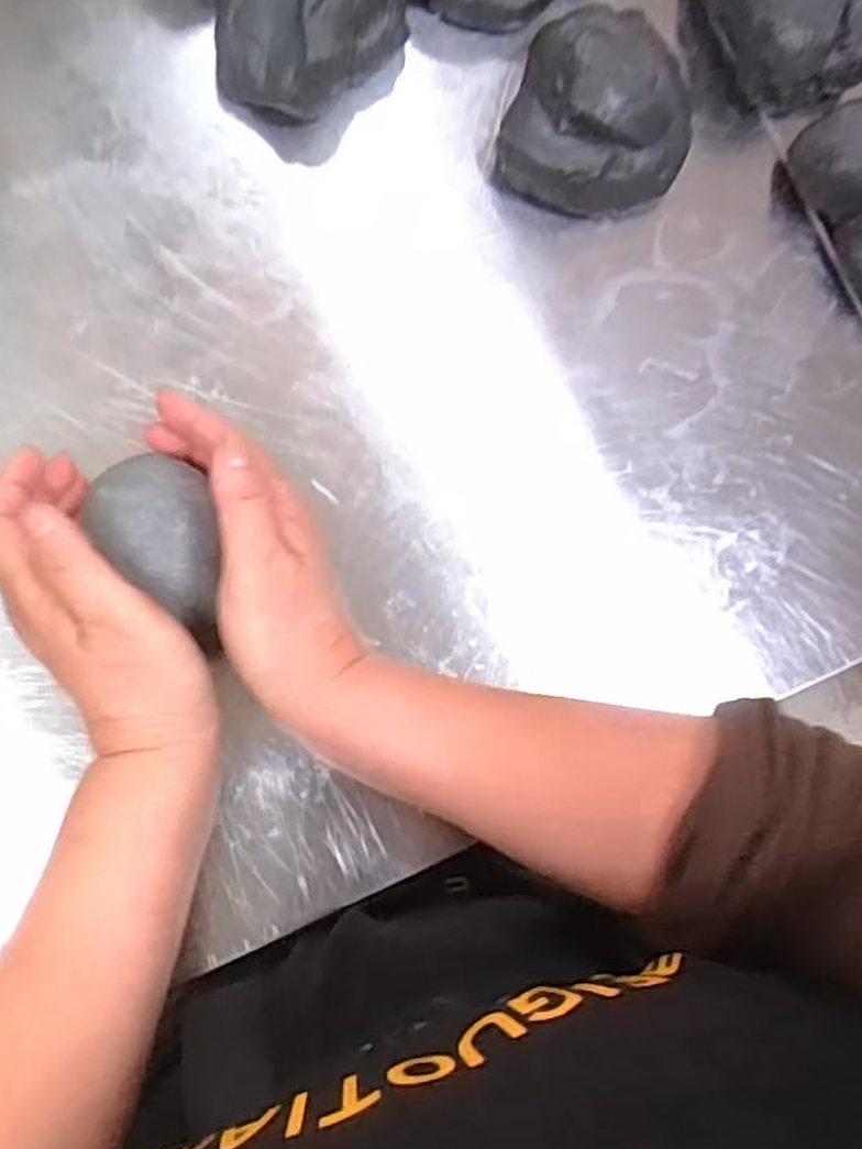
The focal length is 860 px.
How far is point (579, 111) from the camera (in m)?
0.404
